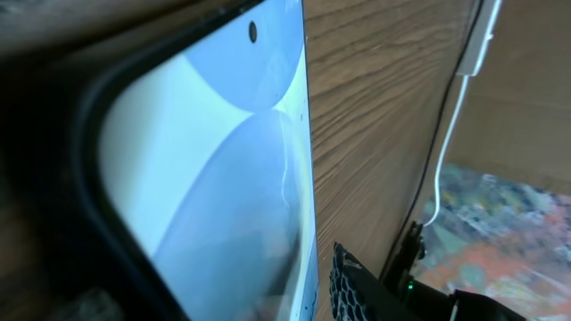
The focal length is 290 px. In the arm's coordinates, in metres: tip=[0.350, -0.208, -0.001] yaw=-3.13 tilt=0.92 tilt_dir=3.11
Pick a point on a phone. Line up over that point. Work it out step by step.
Phone: at (183, 138)
Spot straight below the gripper: (254, 246)
Offset right in the picture ≈ -0.020 m
Offset up in the picture ≈ 0.048 m
Picture right, in the arm's axes = (cos(yaw), sin(yaw)) = (cos(-3.13), sin(-3.13)) = (-1.000, -0.012)
Picture up, in the arm's axes = (-sin(yaw), cos(yaw)) = (0.012, -1.000)
Move = offset right · picture right + offset up · picture up = -0.020 · (-1.000, -0.012) + 0.048 · (0.012, -1.000) = (0.021, -0.048) m
Target = tip + move = (0.350, -0.208) + (0.021, -0.048) = (0.371, -0.256) m
Length of the move = √(0.021² + (-0.048)²) = 0.052 m
Already lined up (within 0.02 m)? 0.052 ≥ 0.02, so no
